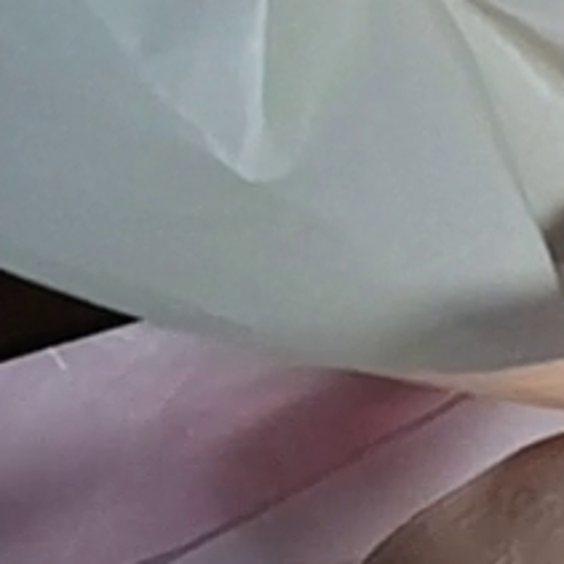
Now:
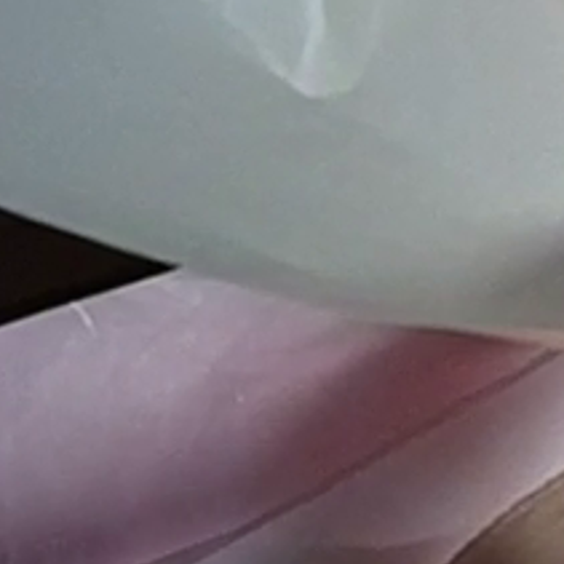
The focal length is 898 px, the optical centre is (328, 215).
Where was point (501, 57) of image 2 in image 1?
[412, 145]
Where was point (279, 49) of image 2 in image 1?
[225, 141]
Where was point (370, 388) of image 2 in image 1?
[302, 425]
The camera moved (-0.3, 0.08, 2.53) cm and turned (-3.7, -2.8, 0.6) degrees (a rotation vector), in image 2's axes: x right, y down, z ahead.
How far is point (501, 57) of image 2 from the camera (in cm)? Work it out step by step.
Match in image 1: (412, 145)
Lens distortion: small
With the camera's turn undone = (412, 145) rotated by (3.7, 2.8, -0.6) degrees = (456, 85)
Disparity in x = 456 - 501 = -45 px
Pixels from centre = 456 - 328 = 128 px
Depth = (focal length * move right - pixels from centre * move ahead) / disparity = (898 * (-0.3) - 128 * 2.53) / (-45) = (-269.4 - 323.84) / (-45) = -593.24 / (-45) = 13.2 cm
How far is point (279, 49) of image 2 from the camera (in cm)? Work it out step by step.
Match in image 1: (225, 141)
Lens distortion: small
With the camera's turn undone = (225, 141) rotated by (3.7, 2.8, -0.6) degrees = (268, 84)
Disparity in y = 84 - 49 = 35 px
Pixels from centre = 84 - 215 = -131 px
Depth = (focal length * move down - pixels from centre * move ahead) / disparity = (898 * 0.08 - (-131) * 2.53) / 35 = (71.84 - (-331.43)) / 35 = 403.27 / 35 = 11.5 cm
